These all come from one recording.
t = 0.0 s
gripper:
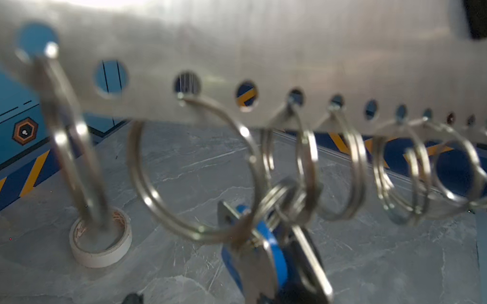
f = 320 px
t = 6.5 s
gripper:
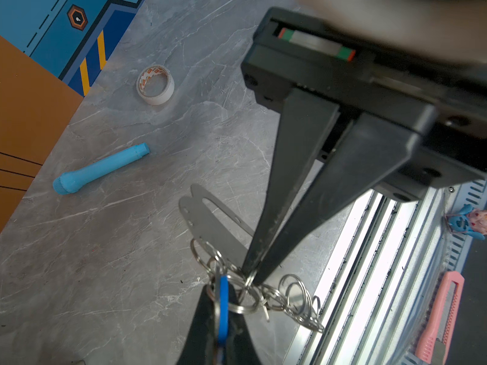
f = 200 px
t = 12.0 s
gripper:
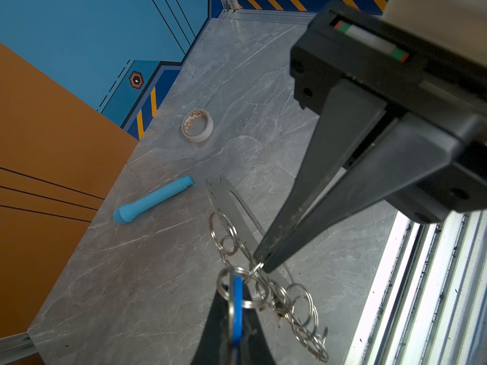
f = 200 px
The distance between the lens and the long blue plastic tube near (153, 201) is 0.539 meters.
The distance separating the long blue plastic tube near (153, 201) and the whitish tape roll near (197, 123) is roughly 0.245 meters.
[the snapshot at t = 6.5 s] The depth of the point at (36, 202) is 0.464 meters.
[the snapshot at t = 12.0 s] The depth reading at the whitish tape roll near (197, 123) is 0.606 meters.
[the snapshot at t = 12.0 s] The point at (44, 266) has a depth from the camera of 0.535 meters.
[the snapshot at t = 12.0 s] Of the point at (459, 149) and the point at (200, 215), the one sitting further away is the point at (200, 215).
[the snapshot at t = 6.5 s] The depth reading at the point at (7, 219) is 0.457 meters.
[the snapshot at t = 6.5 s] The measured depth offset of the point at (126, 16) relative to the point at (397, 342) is 0.156 meters.
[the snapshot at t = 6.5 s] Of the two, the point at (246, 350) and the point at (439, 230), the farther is the point at (439, 230).
